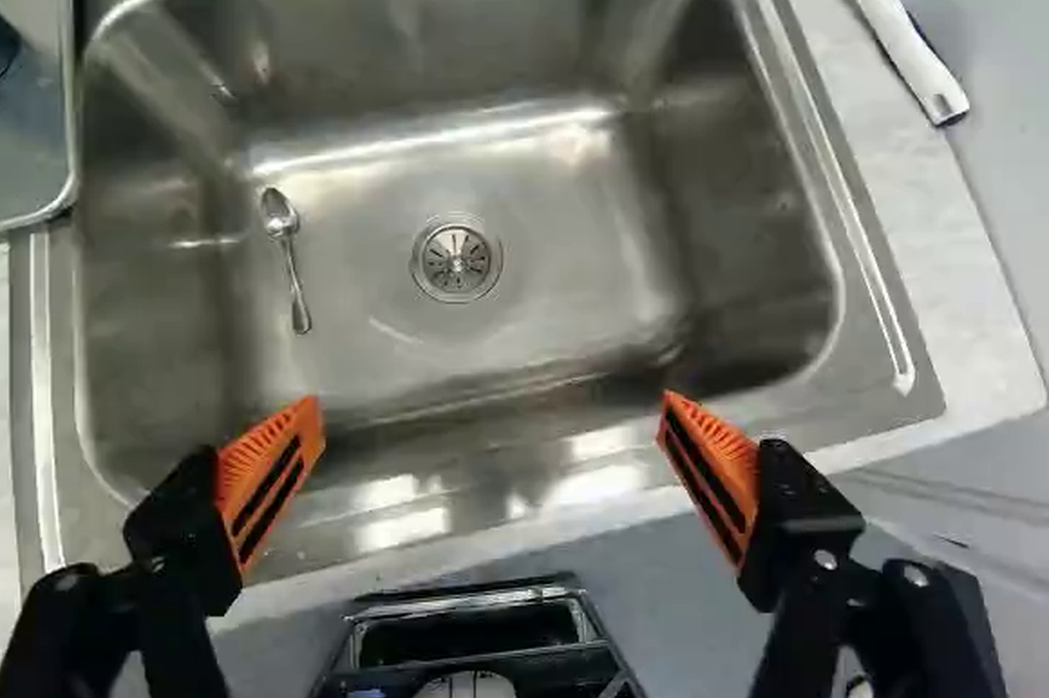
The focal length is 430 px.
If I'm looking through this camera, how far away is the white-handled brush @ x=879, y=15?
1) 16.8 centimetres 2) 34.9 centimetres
2) 34.9 centimetres
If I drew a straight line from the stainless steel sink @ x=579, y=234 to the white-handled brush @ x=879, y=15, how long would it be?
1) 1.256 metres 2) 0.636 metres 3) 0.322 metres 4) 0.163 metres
3) 0.322 metres
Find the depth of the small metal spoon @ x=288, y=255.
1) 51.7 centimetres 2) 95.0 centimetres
1) 51.7 centimetres
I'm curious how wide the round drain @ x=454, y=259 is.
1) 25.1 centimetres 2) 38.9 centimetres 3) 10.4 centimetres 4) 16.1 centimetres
3) 10.4 centimetres
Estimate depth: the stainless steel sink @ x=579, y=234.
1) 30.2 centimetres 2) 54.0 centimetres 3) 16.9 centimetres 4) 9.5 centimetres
2) 54.0 centimetres
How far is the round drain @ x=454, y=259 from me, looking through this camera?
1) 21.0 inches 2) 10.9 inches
1) 21.0 inches
